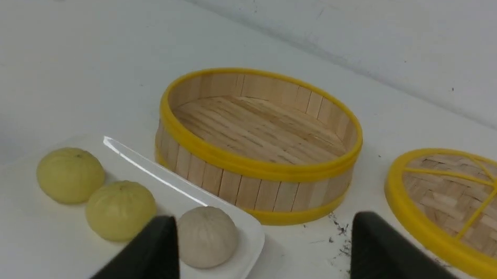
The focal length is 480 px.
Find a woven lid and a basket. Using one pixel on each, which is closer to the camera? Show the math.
Woven lid: pixel (491, 222), depth ≈ 47.7 cm
Basket: pixel (259, 135), depth ≈ 55.3 cm
Depths: 47.7 < 55.3
Closer: woven lid
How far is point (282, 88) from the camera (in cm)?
62.2
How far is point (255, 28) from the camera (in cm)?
101.3
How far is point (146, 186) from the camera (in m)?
0.46
